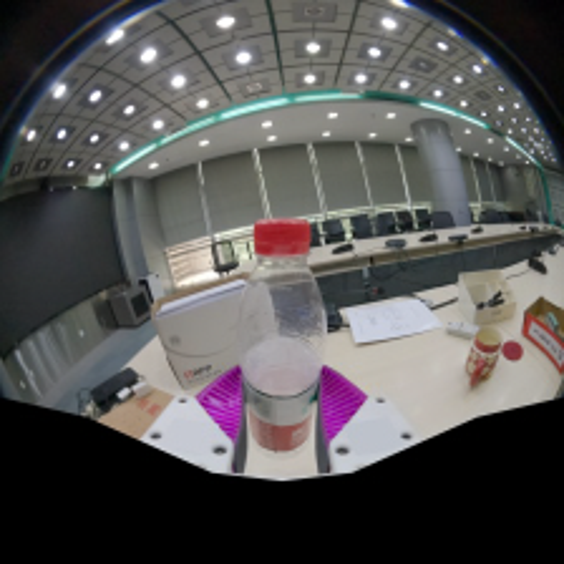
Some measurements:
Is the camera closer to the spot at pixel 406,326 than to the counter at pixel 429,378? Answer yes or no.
no
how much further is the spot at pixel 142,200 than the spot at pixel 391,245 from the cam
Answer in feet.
6.8 feet
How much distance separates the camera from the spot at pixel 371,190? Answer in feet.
16.8 feet
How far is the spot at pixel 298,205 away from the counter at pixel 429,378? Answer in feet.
16.7 feet
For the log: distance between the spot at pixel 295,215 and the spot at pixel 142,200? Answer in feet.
11.9 feet
